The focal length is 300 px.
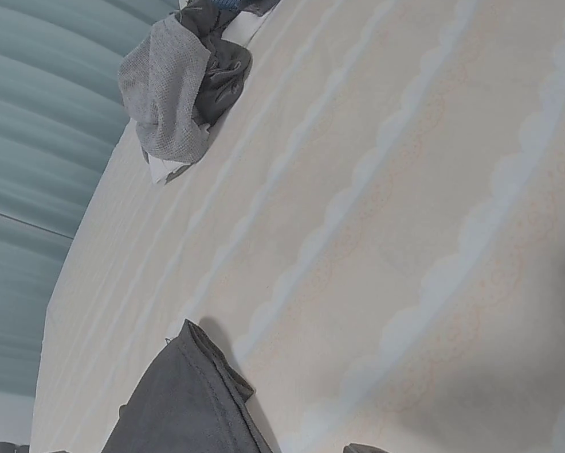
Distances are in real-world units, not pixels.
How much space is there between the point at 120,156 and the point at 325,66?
0.870 meters

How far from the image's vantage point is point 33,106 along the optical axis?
1.077m

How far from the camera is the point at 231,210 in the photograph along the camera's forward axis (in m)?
0.263

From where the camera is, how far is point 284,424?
0.455 feet

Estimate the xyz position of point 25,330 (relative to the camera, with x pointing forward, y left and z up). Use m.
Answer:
(1.423, 1.716, -0.625)

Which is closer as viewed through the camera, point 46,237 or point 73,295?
point 73,295

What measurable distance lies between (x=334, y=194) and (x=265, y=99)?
0.165 meters

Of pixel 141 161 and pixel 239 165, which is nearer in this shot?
pixel 239 165

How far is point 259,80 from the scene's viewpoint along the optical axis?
1.101 feet

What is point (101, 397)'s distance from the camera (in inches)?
12.04

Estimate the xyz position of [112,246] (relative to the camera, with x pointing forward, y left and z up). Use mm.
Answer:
(532, 335, -27)

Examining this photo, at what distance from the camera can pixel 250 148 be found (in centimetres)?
28.4

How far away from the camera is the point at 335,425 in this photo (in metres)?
0.123

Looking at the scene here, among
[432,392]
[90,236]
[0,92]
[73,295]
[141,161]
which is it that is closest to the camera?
[432,392]

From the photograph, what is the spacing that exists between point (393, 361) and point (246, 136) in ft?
0.801

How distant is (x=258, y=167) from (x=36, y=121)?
1472 millimetres

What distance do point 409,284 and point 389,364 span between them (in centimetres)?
3.7

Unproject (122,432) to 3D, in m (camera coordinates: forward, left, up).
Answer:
(0.190, 0.133, -0.176)

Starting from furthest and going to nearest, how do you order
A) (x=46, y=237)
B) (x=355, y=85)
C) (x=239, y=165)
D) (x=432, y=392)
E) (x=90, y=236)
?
(x=46, y=237)
(x=90, y=236)
(x=239, y=165)
(x=355, y=85)
(x=432, y=392)

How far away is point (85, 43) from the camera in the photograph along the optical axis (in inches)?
43.74

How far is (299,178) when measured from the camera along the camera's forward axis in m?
0.220

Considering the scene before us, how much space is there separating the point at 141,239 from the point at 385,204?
1.175 ft

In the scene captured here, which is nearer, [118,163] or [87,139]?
[118,163]
